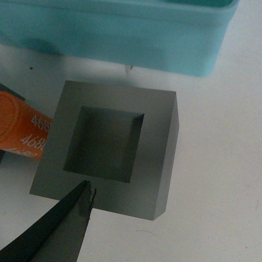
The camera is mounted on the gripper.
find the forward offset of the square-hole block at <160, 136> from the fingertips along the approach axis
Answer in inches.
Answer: Something like 2.2 in.
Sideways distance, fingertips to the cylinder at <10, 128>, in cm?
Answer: 12.0 cm left, more or less.
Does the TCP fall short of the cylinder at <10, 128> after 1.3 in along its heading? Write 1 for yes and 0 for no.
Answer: 1
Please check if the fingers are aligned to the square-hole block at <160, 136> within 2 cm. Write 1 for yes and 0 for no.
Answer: 1
